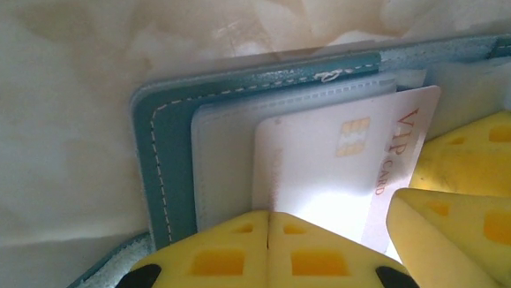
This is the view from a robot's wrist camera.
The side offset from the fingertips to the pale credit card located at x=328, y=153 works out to 16 mm to the right.
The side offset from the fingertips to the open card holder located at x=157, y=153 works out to 23 mm to the left.
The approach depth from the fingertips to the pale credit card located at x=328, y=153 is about 6 mm.
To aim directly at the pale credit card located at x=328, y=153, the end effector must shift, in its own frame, up.
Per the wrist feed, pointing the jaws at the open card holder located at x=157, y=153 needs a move up.
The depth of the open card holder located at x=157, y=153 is 72 mm.
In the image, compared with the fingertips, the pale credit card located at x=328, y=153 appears higher.
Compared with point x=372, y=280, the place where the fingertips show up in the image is higher.
